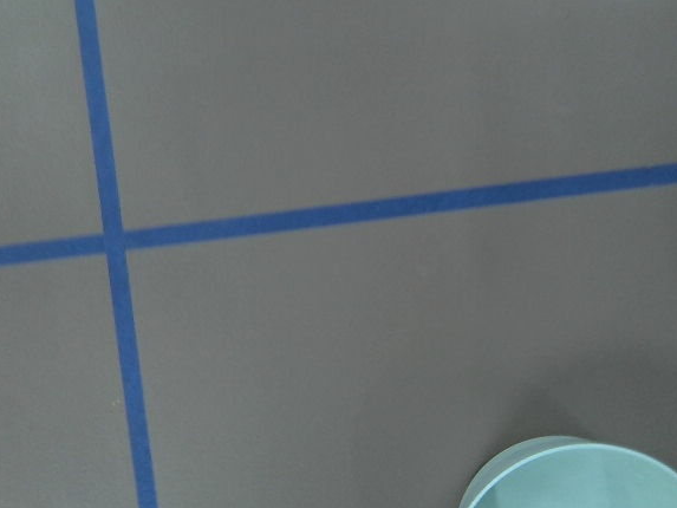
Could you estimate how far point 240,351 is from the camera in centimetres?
28.1

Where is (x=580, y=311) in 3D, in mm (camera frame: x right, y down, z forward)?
(121, 29, 272)

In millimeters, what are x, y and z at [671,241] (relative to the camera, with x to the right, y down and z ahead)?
(166, -6, 269)

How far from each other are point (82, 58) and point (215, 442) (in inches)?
8.17

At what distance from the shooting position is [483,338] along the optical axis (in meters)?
0.274

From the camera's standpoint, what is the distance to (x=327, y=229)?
0.912 feet

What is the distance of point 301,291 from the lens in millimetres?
279

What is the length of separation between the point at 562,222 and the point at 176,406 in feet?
0.714

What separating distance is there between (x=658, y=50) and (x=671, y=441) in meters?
0.195

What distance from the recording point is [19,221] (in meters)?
0.286

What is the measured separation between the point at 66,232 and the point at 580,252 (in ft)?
0.856

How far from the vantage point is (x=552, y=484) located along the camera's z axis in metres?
0.271

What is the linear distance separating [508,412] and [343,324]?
0.312 feet

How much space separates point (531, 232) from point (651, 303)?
0.070 metres

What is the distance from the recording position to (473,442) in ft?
0.904

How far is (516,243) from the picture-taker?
0.896ft

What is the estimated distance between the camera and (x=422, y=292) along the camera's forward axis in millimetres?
276

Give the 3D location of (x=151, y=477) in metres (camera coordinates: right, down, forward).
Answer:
(-0.097, 0.116, 0.284)
